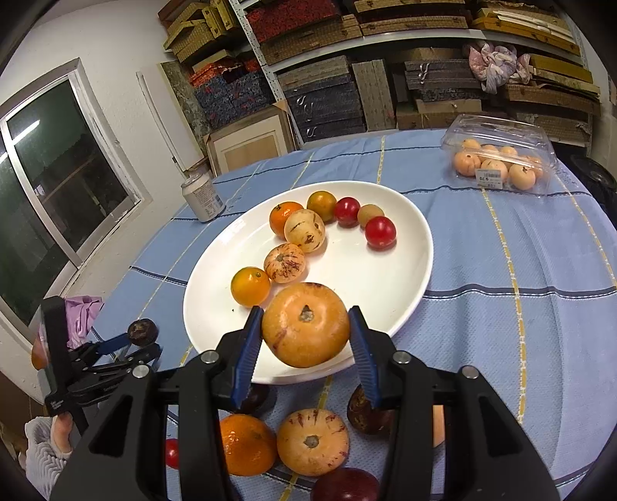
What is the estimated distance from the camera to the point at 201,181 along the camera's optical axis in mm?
408

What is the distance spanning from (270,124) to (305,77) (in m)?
0.331

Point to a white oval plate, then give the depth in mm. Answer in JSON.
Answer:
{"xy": [397, 270], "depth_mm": 198}

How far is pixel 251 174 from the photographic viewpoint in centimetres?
55.6

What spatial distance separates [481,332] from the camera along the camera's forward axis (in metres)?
0.135

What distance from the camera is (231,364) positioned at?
0.244ft

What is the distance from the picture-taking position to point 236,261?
0.955ft

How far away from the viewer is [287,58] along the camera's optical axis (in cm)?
91.5

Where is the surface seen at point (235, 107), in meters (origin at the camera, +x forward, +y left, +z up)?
(1.284, 0.455, 0.955)

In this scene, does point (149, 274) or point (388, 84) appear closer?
point (149, 274)

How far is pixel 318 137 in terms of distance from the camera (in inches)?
48.98

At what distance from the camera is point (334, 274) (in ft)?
0.737

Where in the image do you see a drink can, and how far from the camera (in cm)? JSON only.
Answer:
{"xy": [202, 196], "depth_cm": 41.4}

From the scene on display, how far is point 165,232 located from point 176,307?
0.926 feet

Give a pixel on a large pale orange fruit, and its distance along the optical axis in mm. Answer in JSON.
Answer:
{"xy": [305, 325], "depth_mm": 100}

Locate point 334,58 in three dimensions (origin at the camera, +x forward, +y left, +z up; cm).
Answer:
(89.1, -14.8, 98.7)

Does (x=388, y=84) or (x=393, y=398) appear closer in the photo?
(x=393, y=398)

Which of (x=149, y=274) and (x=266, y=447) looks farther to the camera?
(x=149, y=274)

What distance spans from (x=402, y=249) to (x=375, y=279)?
4.0 centimetres

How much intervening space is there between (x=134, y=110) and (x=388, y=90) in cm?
145.4
